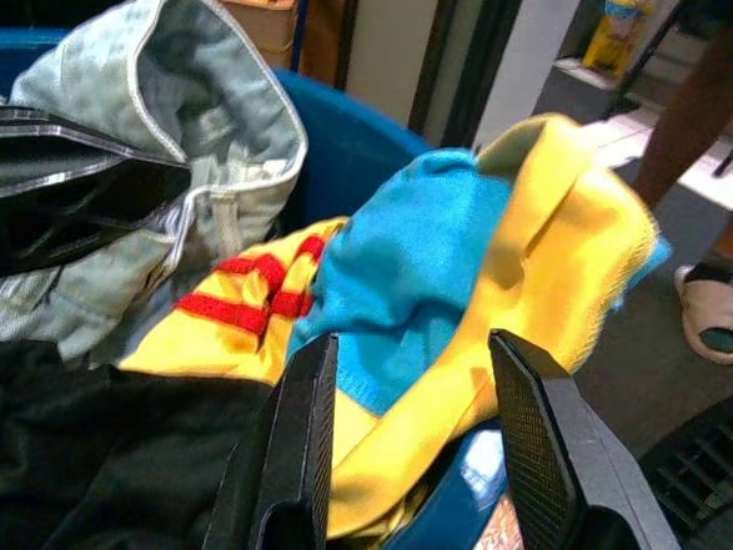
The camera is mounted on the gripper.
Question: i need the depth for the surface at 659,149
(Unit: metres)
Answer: ~1.032 metres

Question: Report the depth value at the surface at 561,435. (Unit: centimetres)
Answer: ~7.6 centimetres

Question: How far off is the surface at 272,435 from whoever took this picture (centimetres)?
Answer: ~7.6 centimetres

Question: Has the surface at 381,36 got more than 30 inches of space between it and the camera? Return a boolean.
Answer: true

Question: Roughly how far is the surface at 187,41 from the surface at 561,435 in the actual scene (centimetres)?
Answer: ~24.8 centimetres

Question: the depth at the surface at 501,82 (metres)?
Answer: ~1.069 metres

